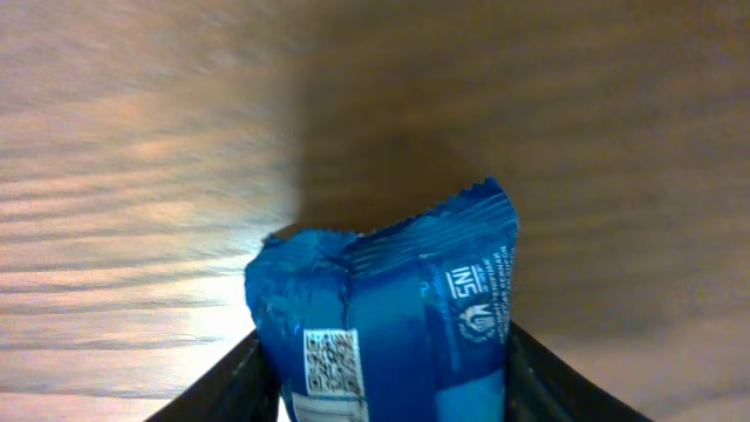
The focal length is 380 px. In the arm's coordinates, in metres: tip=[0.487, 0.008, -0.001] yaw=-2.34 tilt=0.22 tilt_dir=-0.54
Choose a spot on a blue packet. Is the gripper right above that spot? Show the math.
Blue packet: at (379, 305)
Where the gripper would land: (370, 349)
Error right in the image ≈ 0.002 m
Error up in the image ≈ 0.022 m
Image right, in the arm's axes = (cos(yaw), sin(yaw)) = (cos(-2.34), sin(-2.34)) = (-0.696, -0.718)
Image up, in the arm's axes = (-sin(yaw), cos(yaw)) = (0.718, -0.696)
Move = error right * image right + error up * image up = 0.002 * (-0.696, -0.718) + 0.022 * (0.718, -0.696) = (0.014, -0.017) m
Target = tip + move = (0.487, 0.008) + (0.014, -0.017) = (0.501, -0.009) m
Length of the move = sqrt(0.014^2 + (-0.017)^2) = 0.022 m
Lined up (within 0.02 m)? 0.022 >= 0.02, so no
